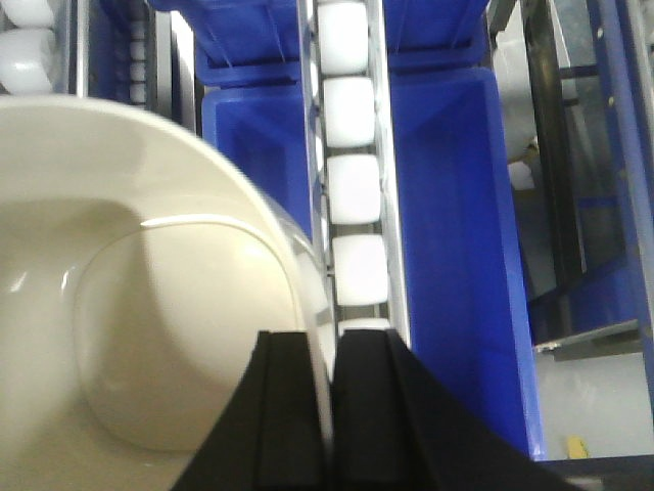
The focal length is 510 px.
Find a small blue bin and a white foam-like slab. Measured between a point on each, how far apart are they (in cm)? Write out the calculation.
Small blue bin: pixel (466, 299), depth ≈ 70.9 cm
White foam-like slab: pixel (355, 189), depth ≈ 21.5 cm
Difference across the image ≈ 21.4 cm
Depth difference = 70.9 - 21.5 = 49.4 cm
Straight-line distance = √(difference across the image² + depth difference²) = √(21.4² + 49.4²) = 53.8 cm
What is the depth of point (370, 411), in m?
0.085
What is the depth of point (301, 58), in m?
0.246
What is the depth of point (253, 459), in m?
0.072
